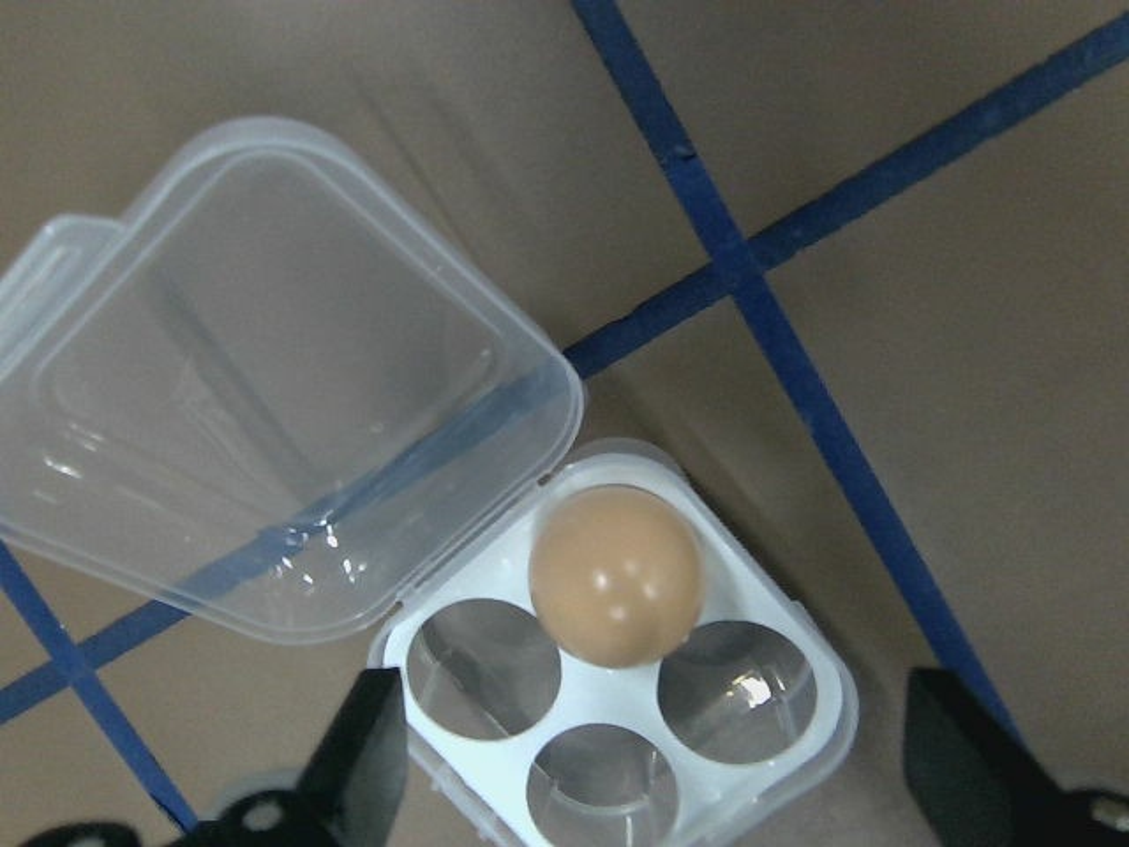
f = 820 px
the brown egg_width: 0.040 meters
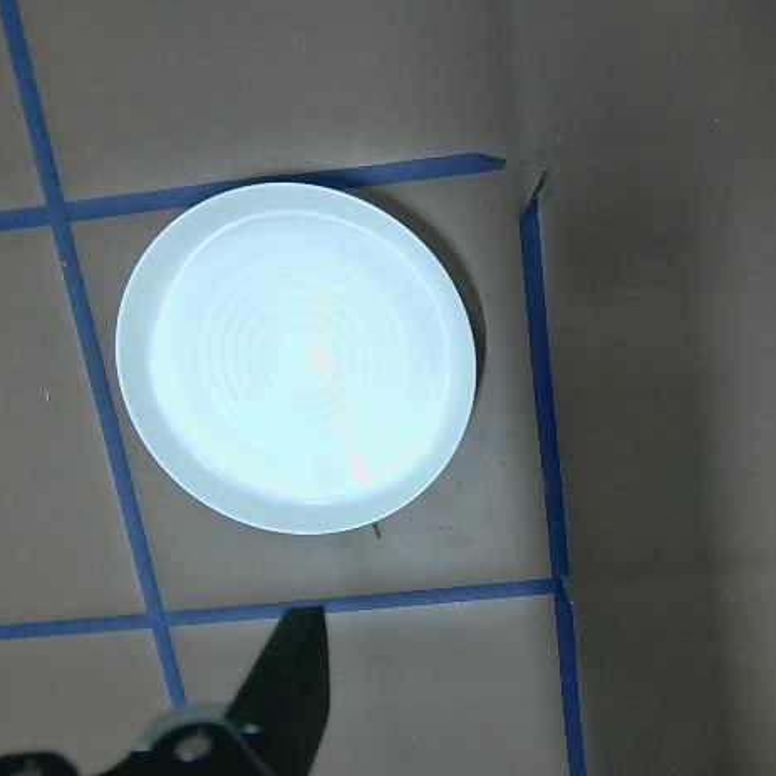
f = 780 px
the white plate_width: 0.182 meters
